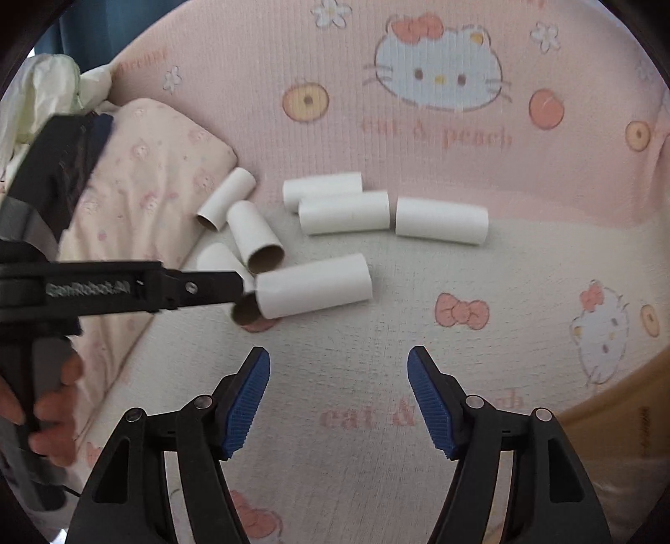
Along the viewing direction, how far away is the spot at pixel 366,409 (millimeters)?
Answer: 184 millimeters
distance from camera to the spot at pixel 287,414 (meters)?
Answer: 0.185 meters
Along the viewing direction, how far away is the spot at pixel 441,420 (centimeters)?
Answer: 7.1 centimeters
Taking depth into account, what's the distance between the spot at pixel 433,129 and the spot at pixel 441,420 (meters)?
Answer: 0.349 meters
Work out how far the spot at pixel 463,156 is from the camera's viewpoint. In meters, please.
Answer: 0.296 meters
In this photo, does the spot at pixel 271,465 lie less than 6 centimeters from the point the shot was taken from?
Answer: nope
